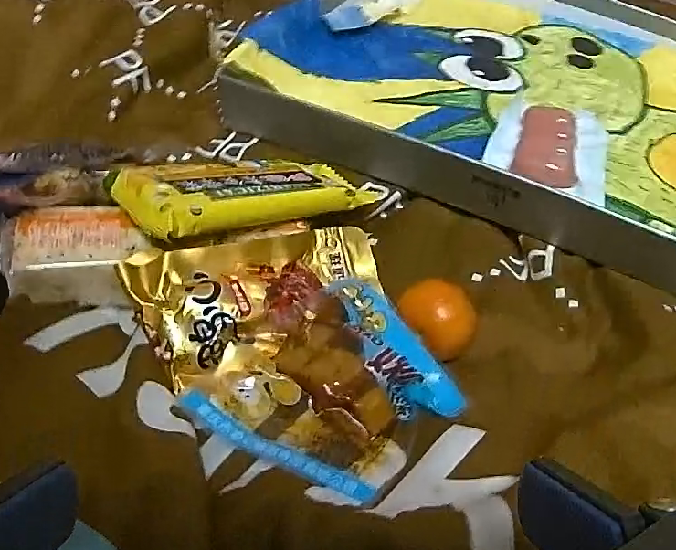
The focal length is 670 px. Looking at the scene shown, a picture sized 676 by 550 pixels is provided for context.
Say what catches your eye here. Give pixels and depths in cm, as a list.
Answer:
- blue-edged packet (336, 392): 22.9 cm
- gold packet (199, 310): 24.4 cm
- metal tray (382, 163): 33.8 cm
- yellow bar (231, 200): 26.0 cm
- brown printed cloth (656, 401): 21.8 cm
- orange ball (438, 316): 26.1 cm

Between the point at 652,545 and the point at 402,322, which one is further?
the point at 402,322

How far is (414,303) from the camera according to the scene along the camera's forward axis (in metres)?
0.265

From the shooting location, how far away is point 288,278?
26.4cm

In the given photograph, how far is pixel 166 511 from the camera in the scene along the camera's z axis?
18.2cm

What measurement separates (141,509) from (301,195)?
14.8 cm

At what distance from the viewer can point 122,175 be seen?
268 mm

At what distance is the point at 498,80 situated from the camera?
413mm

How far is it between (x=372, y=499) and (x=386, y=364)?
58mm

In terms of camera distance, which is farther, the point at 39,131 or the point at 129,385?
the point at 39,131

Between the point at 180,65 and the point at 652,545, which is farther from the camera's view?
the point at 180,65

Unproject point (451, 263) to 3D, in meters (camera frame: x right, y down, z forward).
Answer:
(0.052, -0.005, 0.309)

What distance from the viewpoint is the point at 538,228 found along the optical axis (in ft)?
1.013

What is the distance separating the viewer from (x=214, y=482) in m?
0.196

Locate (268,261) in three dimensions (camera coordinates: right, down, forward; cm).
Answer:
(-2.7, -0.5, 26.7)

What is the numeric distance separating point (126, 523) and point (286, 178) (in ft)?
0.551

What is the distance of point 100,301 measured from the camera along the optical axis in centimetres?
26.0

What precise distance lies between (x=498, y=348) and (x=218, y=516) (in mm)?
134
